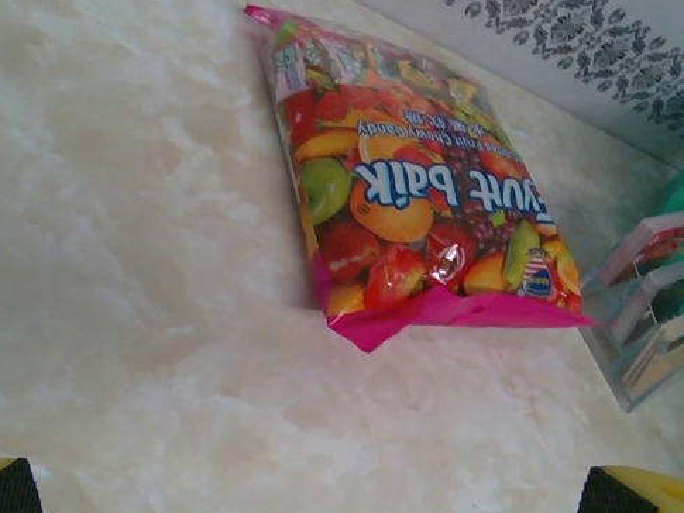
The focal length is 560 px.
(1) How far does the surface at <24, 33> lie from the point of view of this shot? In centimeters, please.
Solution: 29.6 cm
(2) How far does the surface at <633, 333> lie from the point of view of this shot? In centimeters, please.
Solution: 41.4 cm
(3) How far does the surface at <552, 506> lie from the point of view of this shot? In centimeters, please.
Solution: 33.6 cm
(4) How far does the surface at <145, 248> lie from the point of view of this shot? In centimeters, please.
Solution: 27.3 cm
